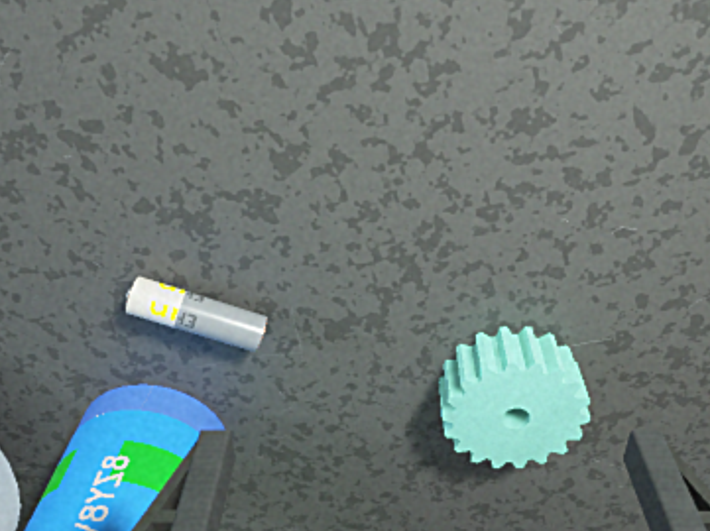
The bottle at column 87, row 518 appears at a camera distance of 238 millimetres.
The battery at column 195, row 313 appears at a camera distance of 258 millimetres.
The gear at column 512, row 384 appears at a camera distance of 259 millimetres.
